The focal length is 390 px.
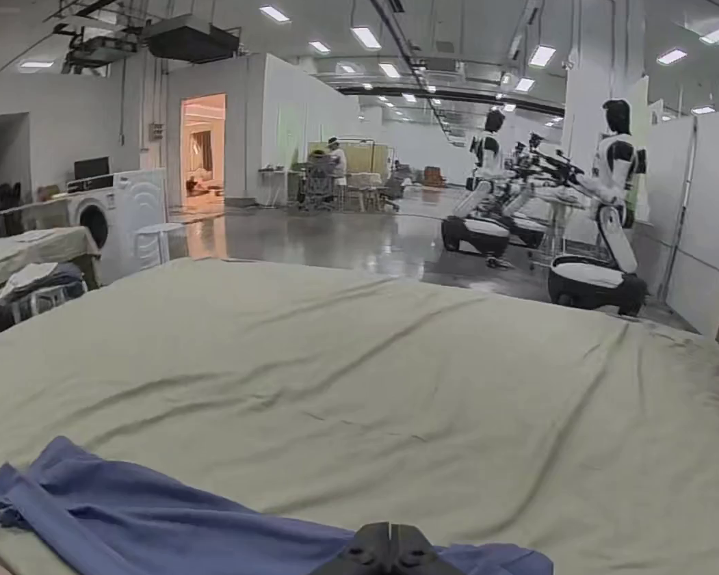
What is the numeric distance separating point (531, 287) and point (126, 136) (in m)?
7.869

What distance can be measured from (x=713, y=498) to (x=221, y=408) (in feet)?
2.363

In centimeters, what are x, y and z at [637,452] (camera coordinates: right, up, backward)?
(41.1, -22.6, -43.7)

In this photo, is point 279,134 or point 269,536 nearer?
point 269,536

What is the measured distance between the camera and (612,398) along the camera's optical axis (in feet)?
1.904

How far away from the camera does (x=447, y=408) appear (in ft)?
1.780

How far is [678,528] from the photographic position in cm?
29.4

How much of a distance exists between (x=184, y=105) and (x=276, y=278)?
8076 millimetres

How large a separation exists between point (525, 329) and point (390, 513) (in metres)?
0.661

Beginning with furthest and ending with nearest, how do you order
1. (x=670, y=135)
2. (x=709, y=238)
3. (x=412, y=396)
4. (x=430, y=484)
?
1. (x=670, y=135)
2. (x=709, y=238)
3. (x=412, y=396)
4. (x=430, y=484)

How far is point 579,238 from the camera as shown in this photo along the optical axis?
16.609ft

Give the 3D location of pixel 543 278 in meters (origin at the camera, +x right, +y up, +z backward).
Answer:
(1.735, 0.135, -3.450)

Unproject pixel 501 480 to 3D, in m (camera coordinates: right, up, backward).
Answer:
(0.168, -0.222, -0.396)

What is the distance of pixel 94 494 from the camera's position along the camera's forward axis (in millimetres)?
323

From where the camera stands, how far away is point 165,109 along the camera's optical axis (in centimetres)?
733.6

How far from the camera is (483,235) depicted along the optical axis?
3938 millimetres

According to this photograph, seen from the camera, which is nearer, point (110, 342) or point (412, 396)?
point (412, 396)

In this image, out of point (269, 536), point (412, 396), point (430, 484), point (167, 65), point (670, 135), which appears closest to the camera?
point (269, 536)

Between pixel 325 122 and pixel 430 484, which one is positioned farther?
pixel 325 122

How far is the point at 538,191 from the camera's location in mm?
4622

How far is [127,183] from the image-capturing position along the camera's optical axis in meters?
2.516

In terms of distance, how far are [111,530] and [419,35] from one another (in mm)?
9664

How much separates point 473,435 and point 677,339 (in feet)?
3.004
